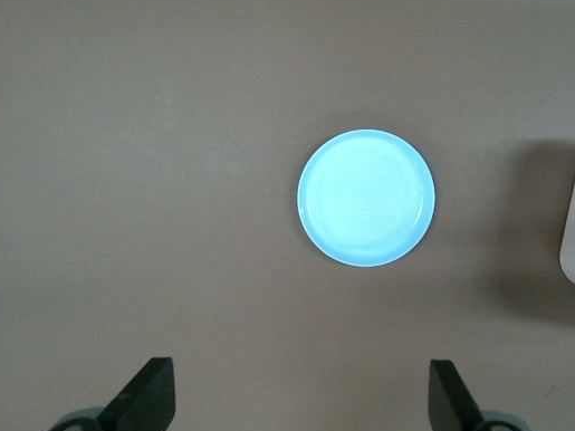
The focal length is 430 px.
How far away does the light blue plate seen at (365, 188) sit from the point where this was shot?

It's 0.600 metres away.

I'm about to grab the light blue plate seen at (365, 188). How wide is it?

About 0.187 metres across.

